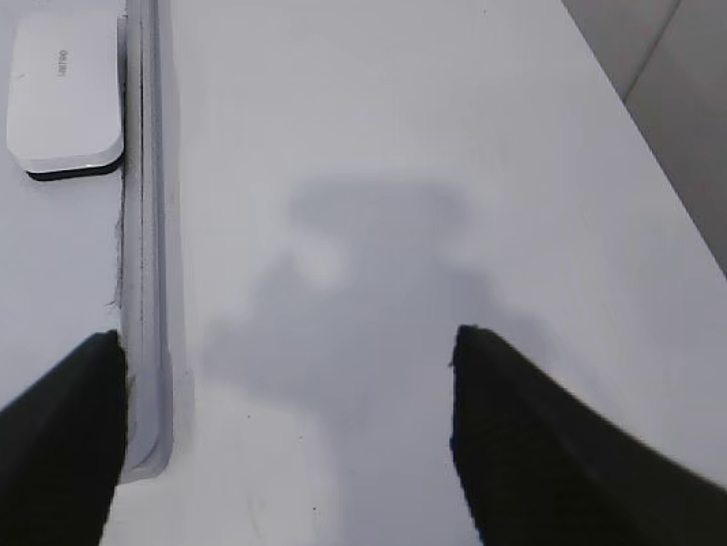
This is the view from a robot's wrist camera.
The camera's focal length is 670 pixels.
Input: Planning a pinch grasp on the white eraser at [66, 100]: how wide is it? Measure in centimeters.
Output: ~6.2 cm
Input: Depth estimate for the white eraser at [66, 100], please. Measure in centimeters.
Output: ~38.6 cm
